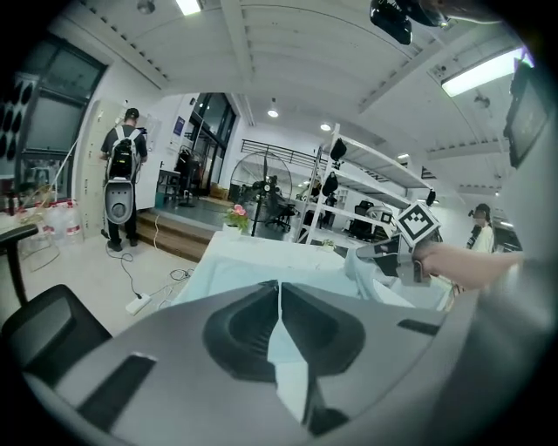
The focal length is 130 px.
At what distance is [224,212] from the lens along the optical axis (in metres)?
3.296

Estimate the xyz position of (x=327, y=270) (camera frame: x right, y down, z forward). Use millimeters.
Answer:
(202, 208, 505)

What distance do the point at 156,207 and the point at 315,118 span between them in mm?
6945

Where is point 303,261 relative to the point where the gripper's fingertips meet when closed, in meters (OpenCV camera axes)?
(0.102, 0.126, 0.436)

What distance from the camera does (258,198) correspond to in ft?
4.927

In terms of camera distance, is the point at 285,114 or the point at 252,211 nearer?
the point at 252,211

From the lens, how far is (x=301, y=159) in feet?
22.605

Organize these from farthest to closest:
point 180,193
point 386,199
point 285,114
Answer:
point 285,114 → point 180,193 → point 386,199

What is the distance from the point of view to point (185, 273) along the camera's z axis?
3.841 feet

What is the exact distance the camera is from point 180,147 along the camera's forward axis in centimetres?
277.9

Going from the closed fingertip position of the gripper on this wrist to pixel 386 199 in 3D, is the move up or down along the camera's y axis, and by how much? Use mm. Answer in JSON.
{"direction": "up", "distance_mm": 383}

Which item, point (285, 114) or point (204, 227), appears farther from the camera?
point (285, 114)

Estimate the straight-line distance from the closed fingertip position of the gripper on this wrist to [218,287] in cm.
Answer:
24.8

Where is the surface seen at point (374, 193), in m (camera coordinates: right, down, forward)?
(1.438, -0.394, 1.696)

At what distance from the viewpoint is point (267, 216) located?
156.8 centimetres

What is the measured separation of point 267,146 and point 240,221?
7.447 meters

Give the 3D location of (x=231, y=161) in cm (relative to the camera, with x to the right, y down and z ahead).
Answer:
(-242.2, -304.0, 628.3)

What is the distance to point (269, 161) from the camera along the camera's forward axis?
138.6 cm

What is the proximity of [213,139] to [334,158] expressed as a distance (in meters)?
5.265

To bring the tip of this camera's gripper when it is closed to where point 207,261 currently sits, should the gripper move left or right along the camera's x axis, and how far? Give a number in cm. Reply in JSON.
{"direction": "left", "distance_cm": 22.0}

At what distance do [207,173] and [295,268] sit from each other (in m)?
5.878

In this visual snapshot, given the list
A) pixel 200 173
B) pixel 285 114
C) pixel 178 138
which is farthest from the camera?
pixel 285 114

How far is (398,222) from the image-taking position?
0.205 meters

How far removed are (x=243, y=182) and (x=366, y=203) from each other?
2776mm

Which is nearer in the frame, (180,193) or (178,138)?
(178,138)

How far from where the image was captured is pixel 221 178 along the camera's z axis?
6105 mm

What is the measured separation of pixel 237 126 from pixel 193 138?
123.94 inches
